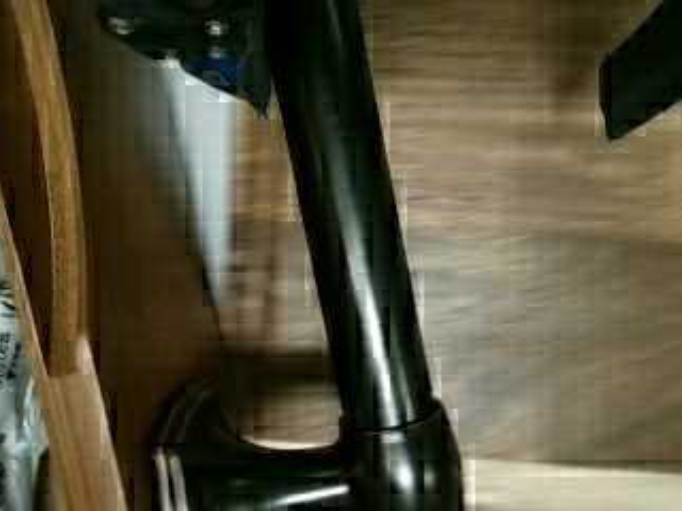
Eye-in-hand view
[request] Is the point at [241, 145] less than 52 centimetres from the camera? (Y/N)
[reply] Y
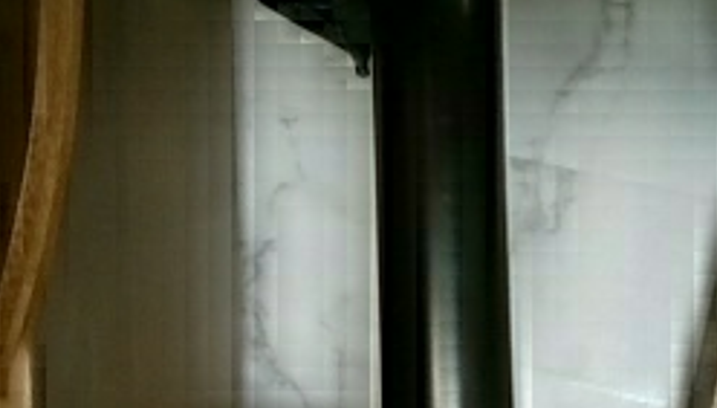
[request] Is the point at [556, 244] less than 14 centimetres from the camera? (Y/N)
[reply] N
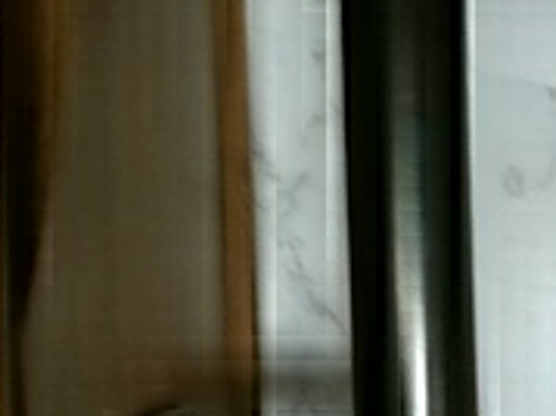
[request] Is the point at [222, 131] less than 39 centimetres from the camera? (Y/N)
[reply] Y
